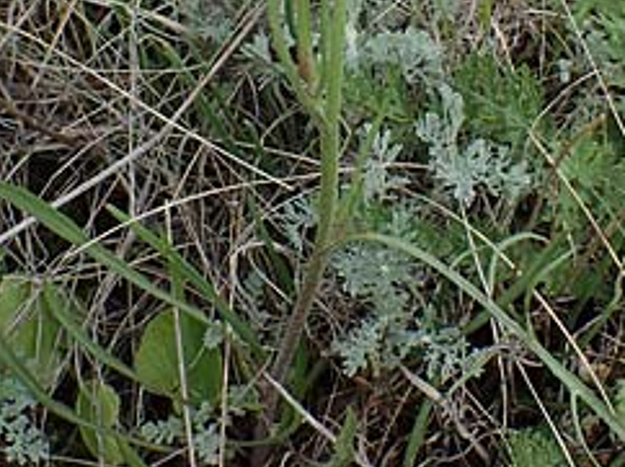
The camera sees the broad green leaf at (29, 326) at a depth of 0.598 m.
